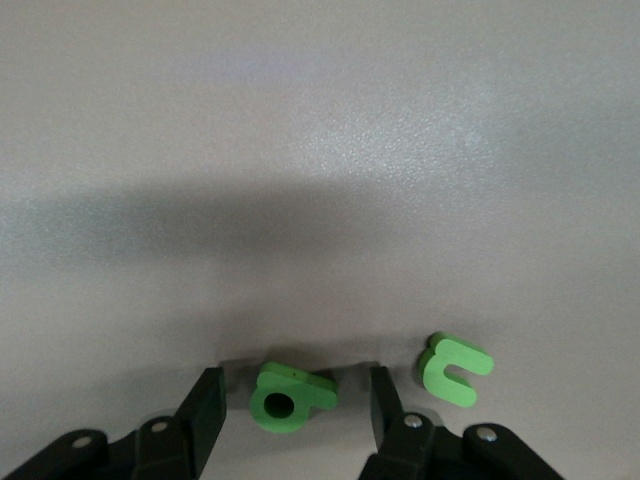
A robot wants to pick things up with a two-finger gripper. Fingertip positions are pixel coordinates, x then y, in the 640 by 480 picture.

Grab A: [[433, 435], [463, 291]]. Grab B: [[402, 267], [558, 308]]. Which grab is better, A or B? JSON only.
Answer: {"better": "A", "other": "misses"}

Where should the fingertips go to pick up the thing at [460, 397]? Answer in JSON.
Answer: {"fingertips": [[395, 349], [504, 382]]}

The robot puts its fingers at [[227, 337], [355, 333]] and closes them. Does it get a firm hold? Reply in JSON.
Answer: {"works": false, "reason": "misses"}

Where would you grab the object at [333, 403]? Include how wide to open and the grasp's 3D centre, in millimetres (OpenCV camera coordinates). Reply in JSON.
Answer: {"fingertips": [[272, 460], [308, 335]], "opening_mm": 55, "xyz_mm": [-13, 63, 154]}

